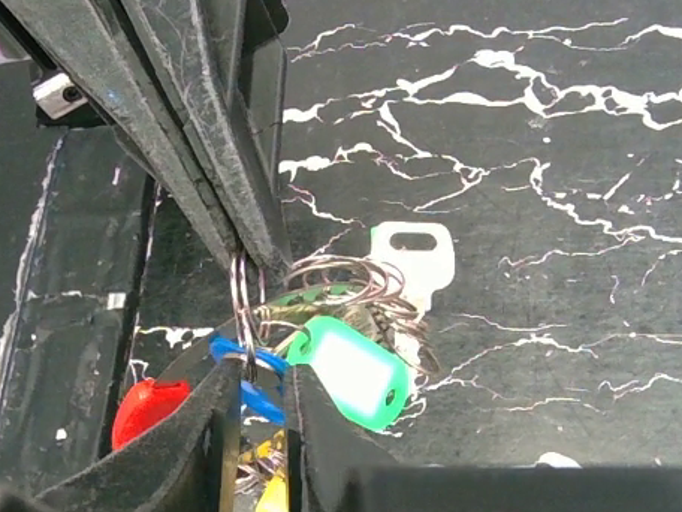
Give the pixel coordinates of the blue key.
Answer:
(257, 367)

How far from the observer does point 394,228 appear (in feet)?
1.082

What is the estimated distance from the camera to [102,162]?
1.252ft

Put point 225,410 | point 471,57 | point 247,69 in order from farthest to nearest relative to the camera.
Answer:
point 471,57, point 247,69, point 225,410

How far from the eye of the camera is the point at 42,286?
35.2 cm

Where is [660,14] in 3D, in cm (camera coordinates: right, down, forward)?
(16.4, -12.4, 35.5)

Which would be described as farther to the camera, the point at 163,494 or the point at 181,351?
the point at 181,351

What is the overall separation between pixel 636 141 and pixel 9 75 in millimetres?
379

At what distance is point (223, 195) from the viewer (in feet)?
0.455

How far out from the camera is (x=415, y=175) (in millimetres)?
340

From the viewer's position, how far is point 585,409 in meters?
0.280

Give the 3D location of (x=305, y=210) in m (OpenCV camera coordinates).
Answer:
(-0.019, -0.023, 0.343)

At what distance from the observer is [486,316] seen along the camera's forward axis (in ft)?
0.996

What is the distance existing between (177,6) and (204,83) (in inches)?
0.60

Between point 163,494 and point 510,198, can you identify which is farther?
point 510,198

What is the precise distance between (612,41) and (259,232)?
0.286m

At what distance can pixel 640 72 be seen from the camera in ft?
1.127

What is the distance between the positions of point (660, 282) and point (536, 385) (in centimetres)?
7.3
